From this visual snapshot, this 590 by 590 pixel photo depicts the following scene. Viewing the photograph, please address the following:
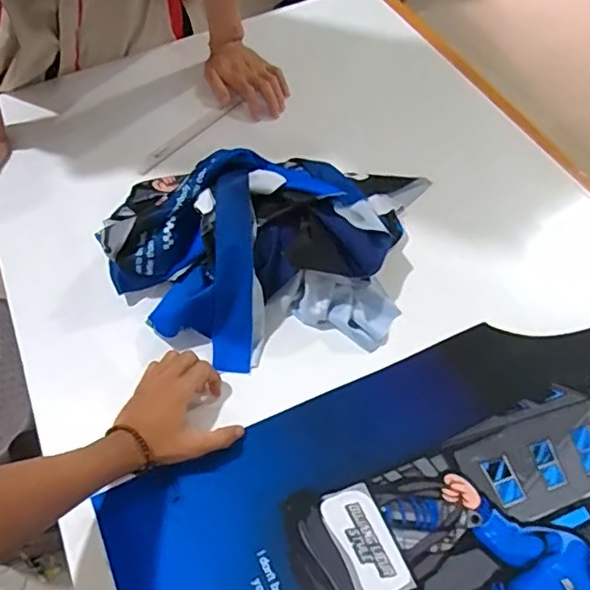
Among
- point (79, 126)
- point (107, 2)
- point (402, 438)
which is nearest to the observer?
point (402, 438)

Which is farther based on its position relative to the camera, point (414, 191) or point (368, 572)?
point (414, 191)

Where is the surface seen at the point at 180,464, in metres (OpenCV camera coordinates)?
(-0.122, 0.179, 0.618)

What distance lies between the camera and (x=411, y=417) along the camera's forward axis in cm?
64.7

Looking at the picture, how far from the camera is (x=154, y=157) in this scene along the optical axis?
0.864 metres

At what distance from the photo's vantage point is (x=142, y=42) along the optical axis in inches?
37.83

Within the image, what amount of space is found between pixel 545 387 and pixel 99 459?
479 millimetres

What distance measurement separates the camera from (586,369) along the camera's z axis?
2.247 ft

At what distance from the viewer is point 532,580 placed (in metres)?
0.571

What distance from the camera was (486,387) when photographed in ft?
2.199

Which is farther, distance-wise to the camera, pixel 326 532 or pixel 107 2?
pixel 107 2

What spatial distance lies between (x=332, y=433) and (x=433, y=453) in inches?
4.17

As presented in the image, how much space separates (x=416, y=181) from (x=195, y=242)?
12.94 inches

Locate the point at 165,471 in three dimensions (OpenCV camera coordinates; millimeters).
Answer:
(-137, 186, 616)

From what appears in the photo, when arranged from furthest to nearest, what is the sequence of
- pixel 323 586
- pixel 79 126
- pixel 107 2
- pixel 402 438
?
pixel 79 126
pixel 107 2
pixel 402 438
pixel 323 586

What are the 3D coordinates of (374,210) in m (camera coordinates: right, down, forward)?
(0.096, -0.104, 0.726)

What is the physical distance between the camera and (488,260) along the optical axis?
0.873m

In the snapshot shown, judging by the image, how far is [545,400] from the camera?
0.664 meters

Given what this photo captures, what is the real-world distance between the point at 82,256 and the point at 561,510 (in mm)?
638

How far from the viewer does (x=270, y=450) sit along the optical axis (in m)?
0.632

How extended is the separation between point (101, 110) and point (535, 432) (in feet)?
2.523

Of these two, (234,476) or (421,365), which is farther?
(421,365)

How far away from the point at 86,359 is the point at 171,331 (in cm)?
13.8
